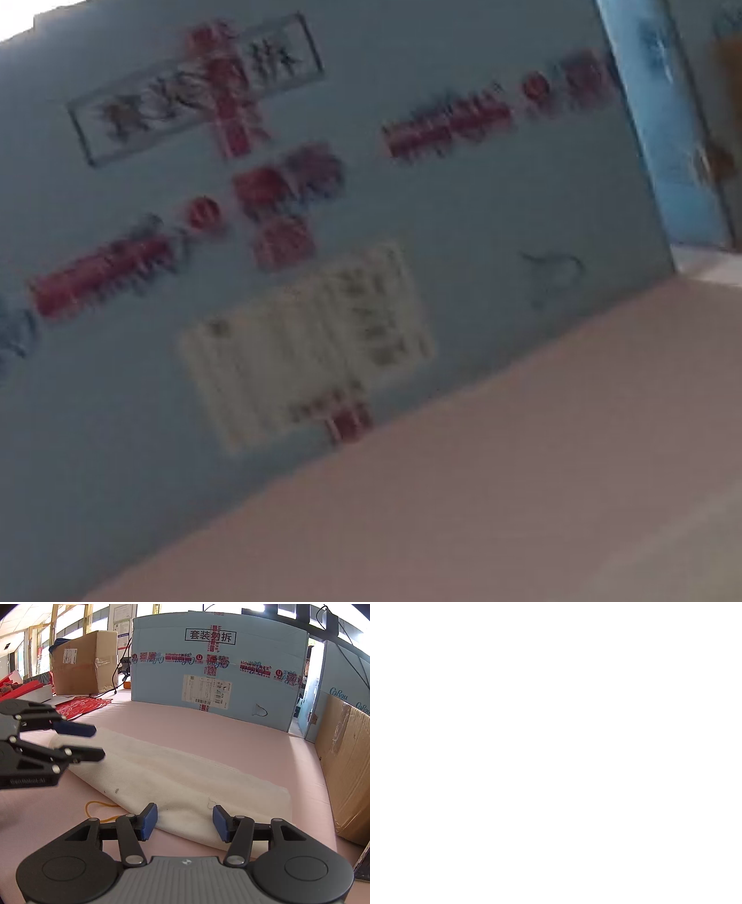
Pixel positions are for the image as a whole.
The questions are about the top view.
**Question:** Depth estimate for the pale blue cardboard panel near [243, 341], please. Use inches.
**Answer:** 17.6

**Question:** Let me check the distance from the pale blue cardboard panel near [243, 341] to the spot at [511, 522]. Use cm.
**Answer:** 19.0

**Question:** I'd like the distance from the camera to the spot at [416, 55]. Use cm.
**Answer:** 46.4

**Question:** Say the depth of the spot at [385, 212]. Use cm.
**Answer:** 46.4

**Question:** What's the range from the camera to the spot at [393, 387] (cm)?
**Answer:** 47.2

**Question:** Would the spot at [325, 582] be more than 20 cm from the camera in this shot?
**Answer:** yes

